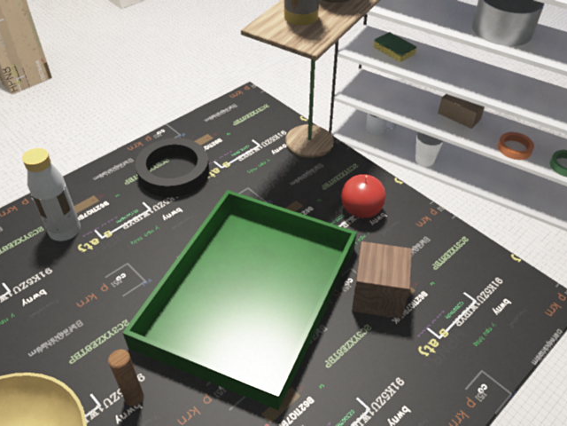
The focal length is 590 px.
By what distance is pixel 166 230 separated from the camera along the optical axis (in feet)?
2.708

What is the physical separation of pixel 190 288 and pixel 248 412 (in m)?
0.181

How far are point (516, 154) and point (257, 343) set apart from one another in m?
1.296

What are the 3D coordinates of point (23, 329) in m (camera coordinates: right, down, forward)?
(-0.308, 0.138, 0.718)

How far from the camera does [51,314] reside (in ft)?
2.402

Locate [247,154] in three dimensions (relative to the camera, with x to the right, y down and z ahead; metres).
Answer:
(-0.056, -0.091, 0.934)

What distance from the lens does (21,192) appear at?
1891mm

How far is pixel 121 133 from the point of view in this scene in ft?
6.859

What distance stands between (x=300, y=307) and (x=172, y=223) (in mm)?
228

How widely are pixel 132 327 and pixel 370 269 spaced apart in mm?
283

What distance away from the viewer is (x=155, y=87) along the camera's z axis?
2280mm

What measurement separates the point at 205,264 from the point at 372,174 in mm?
298

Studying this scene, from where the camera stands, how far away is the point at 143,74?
7.679ft

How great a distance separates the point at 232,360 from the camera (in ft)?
2.245

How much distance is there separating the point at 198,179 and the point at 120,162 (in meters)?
0.138

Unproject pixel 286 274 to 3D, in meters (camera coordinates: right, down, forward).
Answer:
(0.004, 0.080, 0.769)

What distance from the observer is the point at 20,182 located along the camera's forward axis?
192.1cm

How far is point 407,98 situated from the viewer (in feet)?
6.381
